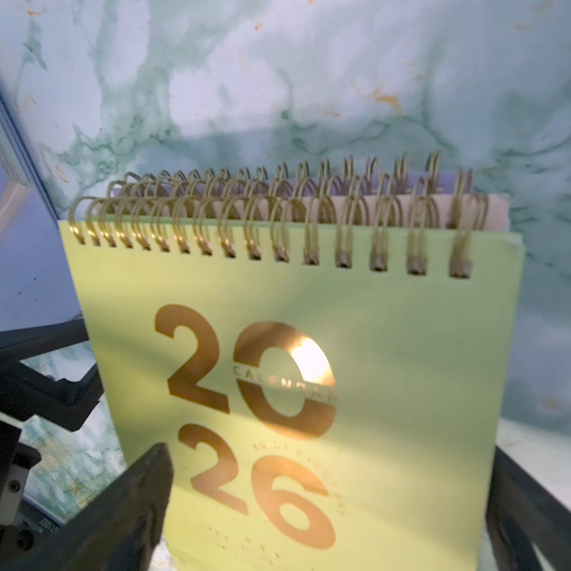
How far away is the gold spiral bindings near <274, 222> from the hand's fingertips? Use inches. 3 inches
